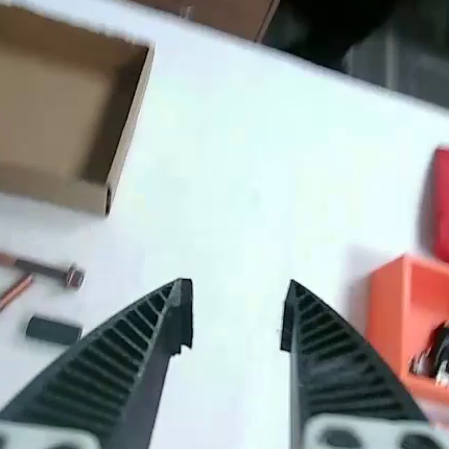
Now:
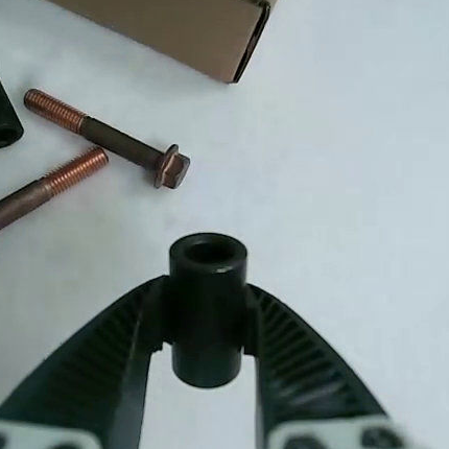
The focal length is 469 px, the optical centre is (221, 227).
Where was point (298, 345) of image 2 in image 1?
on the gripper
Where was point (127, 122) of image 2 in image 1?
[43, 252]
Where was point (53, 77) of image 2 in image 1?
out of view
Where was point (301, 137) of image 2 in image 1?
[153, 239]
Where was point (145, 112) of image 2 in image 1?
[54, 244]
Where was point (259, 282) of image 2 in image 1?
hidden
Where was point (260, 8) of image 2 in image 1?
[108, 184]
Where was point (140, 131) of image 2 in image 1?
[52, 256]
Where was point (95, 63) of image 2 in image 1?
[18, 219]
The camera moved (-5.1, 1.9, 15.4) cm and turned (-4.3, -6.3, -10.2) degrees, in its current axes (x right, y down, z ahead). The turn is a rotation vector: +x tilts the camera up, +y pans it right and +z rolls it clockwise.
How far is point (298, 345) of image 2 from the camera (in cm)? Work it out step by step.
In image 1: it moves with the camera, so can't triangulate
Estimated depth ≈ 10.5 cm
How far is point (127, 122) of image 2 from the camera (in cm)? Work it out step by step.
In image 1: (43, 252)
Lens distortion: small
Corrected for the turn = (43, 252) rotated by (4.3, 6.3, 10.2) degrees = (101, 190)
Shift in y = 190 − 122 = 68 px
Pixels from centre = 190 − 227 = -37 px
Depth = (focal length × move down − pixels from centre × move ahead) / shift = (469 × 1.9 − (-37) × 15.4) / 68 = (891.1 − (-569.8)) / 68 = 1460.9 / 68 = 21.5 cm
